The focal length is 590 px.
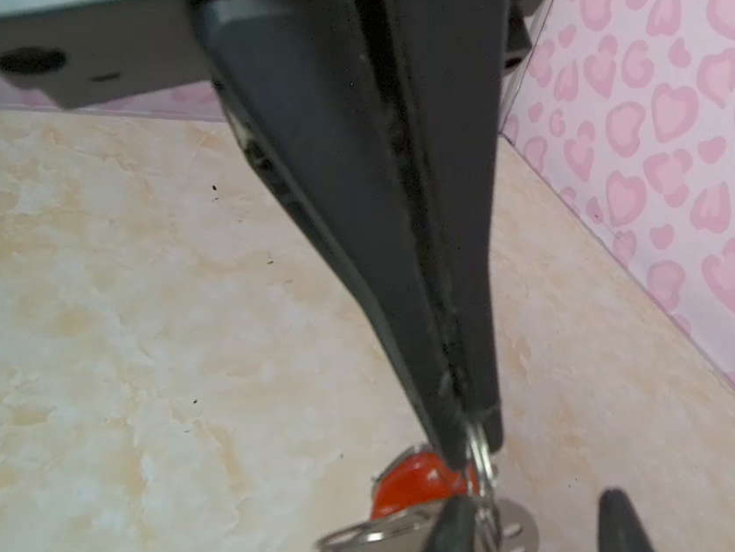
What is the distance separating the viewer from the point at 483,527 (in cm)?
10.6

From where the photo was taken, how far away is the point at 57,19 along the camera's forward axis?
0.084 m

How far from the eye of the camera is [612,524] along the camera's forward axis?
0.270ft

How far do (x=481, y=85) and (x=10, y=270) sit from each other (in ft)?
1.636

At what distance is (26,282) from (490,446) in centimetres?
47.4

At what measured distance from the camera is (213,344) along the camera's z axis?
49.9 cm

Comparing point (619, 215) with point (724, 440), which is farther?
point (619, 215)

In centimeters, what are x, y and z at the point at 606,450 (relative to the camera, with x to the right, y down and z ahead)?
(20.6, 14.2, 49.3)

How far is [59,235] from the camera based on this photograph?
0.550 m

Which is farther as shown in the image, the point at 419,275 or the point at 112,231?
the point at 112,231

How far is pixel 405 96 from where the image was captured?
0.295 ft

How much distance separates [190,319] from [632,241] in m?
0.532

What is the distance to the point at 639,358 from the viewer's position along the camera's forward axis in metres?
0.587

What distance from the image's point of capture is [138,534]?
0.395 m

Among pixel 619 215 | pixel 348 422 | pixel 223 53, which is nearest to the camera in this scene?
pixel 223 53

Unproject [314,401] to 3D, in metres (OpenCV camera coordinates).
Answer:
(-0.031, 0.084, 0.478)

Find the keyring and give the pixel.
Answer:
(414, 523)
